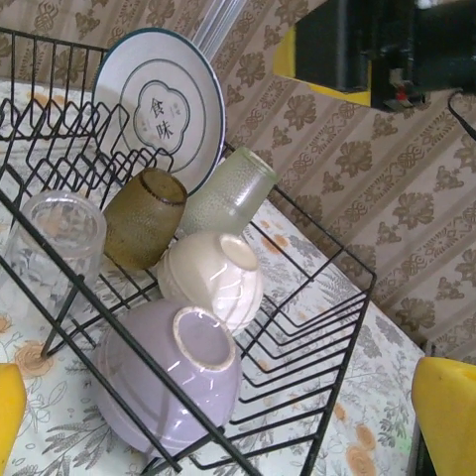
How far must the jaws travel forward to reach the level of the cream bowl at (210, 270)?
About 0.234 m, forward only.
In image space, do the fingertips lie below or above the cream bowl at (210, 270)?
The fingertips appear below the cream bowl at (210, 270) in the photo.
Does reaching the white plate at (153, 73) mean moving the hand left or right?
For the white plate at (153, 73), it's left.
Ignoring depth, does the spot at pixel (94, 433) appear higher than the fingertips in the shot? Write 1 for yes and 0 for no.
0.
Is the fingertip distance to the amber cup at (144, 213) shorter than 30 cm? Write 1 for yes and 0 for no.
1
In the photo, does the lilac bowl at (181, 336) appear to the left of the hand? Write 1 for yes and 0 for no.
1
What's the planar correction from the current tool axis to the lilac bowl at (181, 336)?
Move 0.020 m to the left and 0.100 m down.
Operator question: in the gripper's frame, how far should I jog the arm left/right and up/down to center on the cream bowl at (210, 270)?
To center the cream bowl at (210, 270) on the tool axis, the gripper moves 0.001 m to the left and 0.107 m down.
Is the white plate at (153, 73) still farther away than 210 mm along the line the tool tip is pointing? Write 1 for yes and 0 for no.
1
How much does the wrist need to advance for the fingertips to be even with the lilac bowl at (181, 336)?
I'd say 0.134 m.
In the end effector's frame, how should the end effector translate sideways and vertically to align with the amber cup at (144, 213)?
The sideways and vertical offset from the gripper's axis to the amber cup at (144, 213) is 0.059 m to the left and 0.057 m down.
